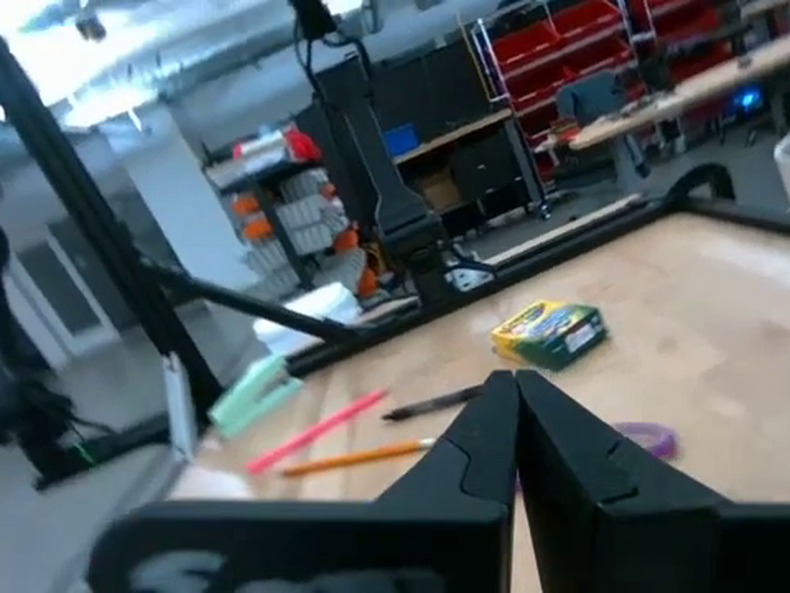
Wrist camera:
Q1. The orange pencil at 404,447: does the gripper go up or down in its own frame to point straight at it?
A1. down

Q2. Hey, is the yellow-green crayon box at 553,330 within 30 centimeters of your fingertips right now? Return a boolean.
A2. False

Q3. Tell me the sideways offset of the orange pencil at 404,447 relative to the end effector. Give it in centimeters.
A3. 6.1 left

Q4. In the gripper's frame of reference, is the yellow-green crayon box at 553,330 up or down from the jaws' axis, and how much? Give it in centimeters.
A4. 14.7 down

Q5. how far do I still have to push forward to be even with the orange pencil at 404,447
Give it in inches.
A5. 11.7

